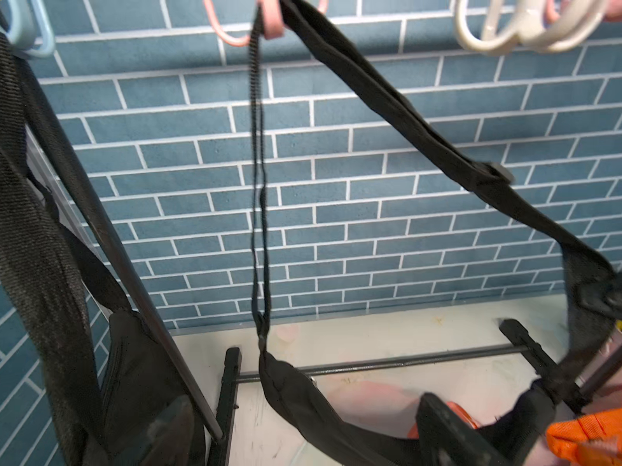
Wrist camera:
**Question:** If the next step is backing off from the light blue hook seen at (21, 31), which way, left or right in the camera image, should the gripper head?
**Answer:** right

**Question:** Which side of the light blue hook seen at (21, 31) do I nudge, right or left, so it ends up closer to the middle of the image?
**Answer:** left

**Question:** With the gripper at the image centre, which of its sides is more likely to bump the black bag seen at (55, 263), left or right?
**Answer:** left

